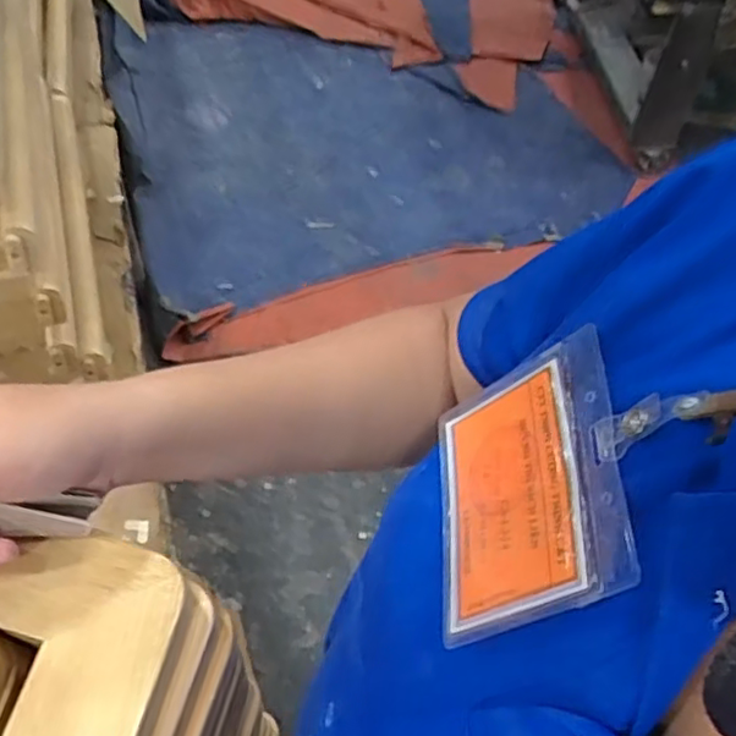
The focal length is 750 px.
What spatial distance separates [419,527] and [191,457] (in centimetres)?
12.7

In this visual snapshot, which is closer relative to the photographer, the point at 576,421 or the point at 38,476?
the point at 576,421

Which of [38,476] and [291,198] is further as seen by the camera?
[291,198]

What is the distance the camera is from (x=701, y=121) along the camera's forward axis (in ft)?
7.373

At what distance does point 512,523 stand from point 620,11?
2333 mm

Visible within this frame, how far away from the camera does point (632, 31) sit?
2.221 metres

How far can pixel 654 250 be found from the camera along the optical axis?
0.284 metres

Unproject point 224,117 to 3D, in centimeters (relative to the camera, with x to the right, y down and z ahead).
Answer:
(-39.4, -68.5, 205.9)

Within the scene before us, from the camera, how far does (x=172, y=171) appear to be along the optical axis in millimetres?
1959

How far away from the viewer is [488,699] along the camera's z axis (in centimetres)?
25.5

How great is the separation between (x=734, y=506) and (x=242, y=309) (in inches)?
68.75

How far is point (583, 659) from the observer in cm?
23.1

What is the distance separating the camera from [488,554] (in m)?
0.273

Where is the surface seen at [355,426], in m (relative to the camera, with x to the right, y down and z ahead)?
(-0.007, 0.032, 0.415)

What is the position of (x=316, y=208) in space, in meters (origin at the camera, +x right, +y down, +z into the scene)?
(-0.135, -0.414, 1.952)

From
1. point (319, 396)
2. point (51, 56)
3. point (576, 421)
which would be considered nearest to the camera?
point (576, 421)

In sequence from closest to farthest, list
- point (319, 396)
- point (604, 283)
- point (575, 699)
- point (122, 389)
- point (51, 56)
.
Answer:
point (575, 699) → point (604, 283) → point (122, 389) → point (319, 396) → point (51, 56)

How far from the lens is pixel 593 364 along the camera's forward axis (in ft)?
0.884

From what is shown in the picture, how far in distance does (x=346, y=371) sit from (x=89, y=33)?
1321mm

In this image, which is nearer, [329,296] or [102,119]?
[102,119]

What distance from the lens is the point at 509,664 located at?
25.4 cm

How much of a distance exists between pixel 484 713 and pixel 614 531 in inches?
3.10

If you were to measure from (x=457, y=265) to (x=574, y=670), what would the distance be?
181.9 centimetres
